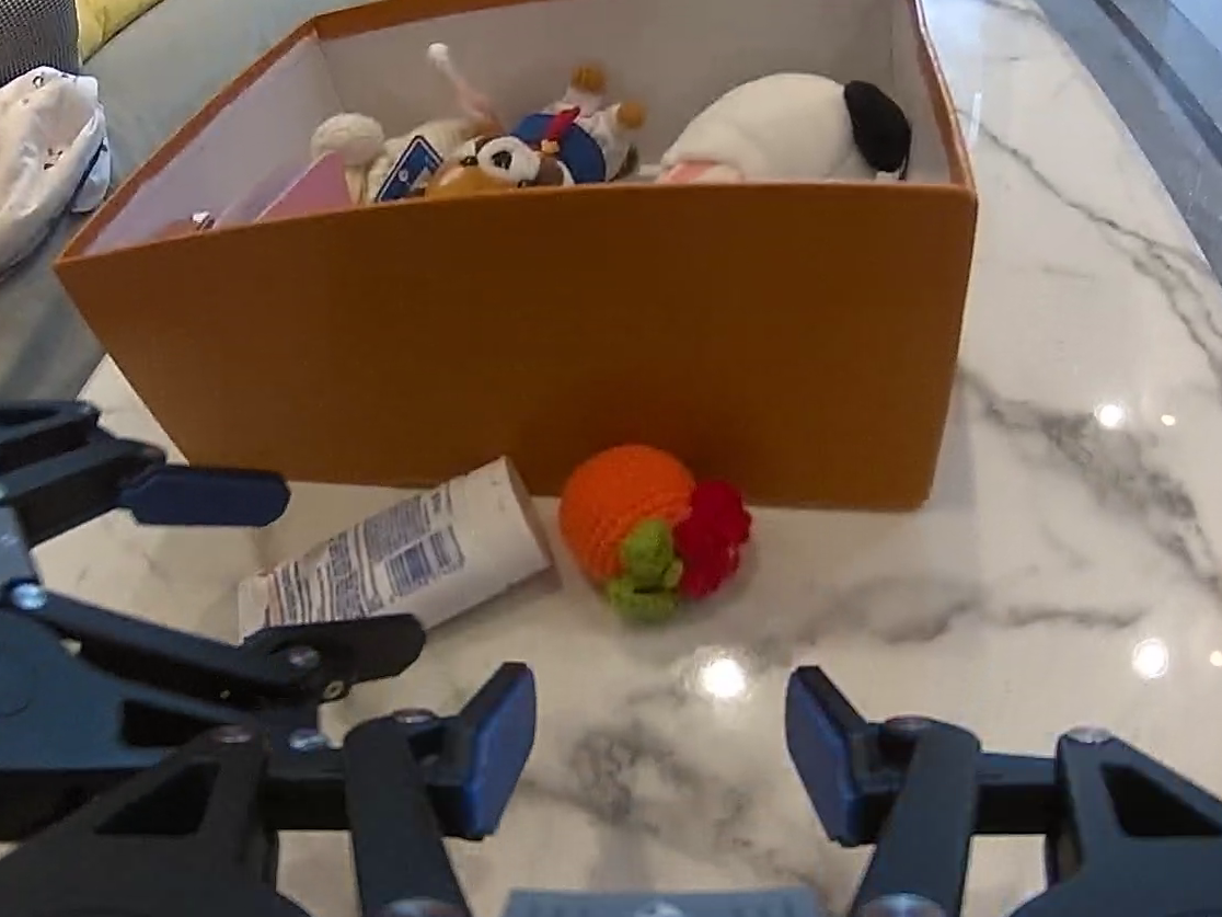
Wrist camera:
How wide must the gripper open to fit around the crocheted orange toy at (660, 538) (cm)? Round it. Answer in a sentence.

The real-world width of the crocheted orange toy at (660, 538) is close to 5cm.

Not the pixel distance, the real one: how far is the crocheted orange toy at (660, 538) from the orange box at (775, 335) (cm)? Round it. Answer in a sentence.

The Euclidean distance from the crocheted orange toy at (660, 538) to the orange box at (775, 335) measures 6cm.

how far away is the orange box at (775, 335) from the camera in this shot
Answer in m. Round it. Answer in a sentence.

Relative to the camera, the orange box at (775, 335) sits at a depth of 0.21m.

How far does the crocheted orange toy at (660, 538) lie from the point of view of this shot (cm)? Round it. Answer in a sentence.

Measured from the camera, the crocheted orange toy at (660, 538) is 22cm away.

